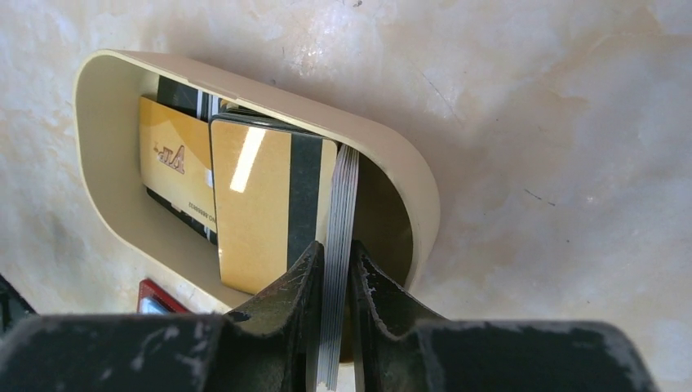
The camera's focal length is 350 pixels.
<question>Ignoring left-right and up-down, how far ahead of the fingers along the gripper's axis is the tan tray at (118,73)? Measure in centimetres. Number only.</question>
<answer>8.5</answer>
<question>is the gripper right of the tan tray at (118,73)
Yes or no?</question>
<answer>Yes.</answer>
